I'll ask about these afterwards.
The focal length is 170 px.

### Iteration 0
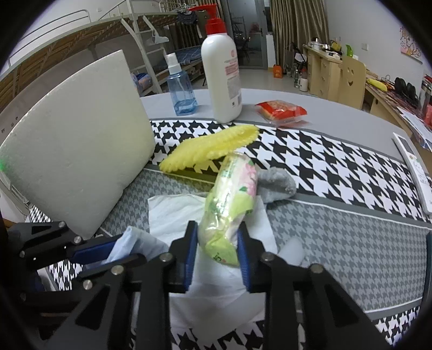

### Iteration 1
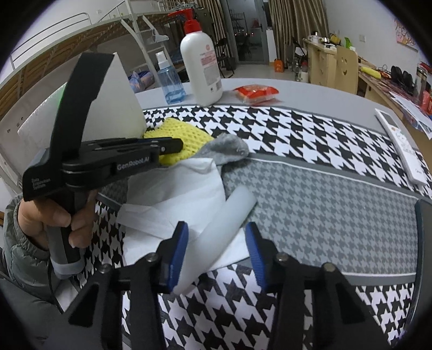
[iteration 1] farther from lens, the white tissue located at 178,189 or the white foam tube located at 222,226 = white tissue

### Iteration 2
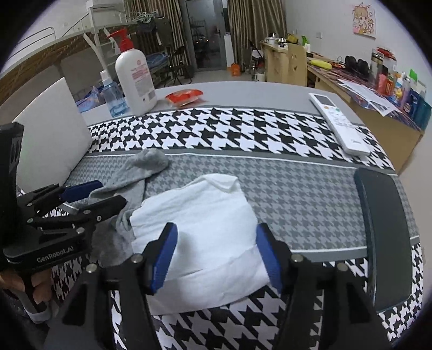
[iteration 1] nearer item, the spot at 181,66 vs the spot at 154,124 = spot at 154,124
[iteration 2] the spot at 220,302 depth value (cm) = 9.6
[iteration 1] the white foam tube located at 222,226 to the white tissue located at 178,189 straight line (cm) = 5.6
